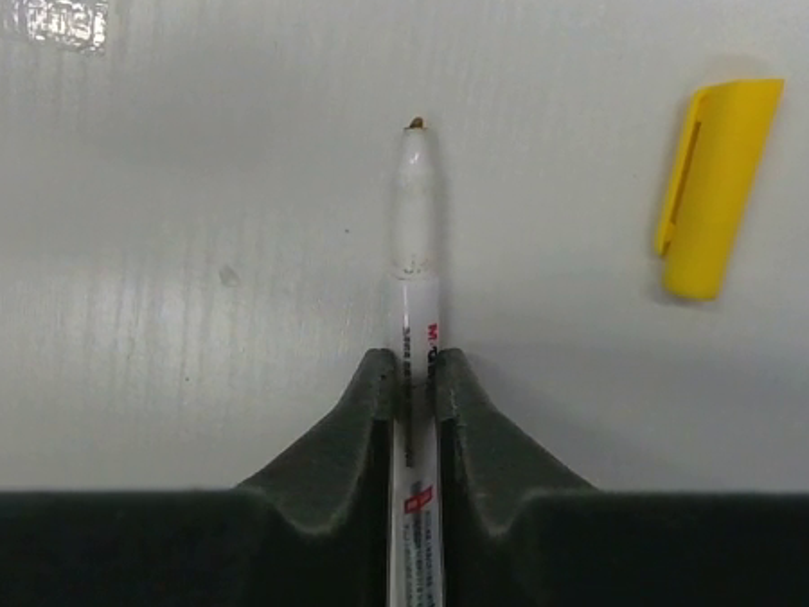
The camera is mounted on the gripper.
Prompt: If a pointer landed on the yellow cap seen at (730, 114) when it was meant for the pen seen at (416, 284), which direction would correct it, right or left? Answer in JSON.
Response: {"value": "left"}

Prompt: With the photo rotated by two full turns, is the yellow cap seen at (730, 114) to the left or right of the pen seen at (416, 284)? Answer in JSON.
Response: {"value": "right"}

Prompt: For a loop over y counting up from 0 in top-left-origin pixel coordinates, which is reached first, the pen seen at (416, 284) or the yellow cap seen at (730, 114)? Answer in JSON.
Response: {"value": "the yellow cap"}

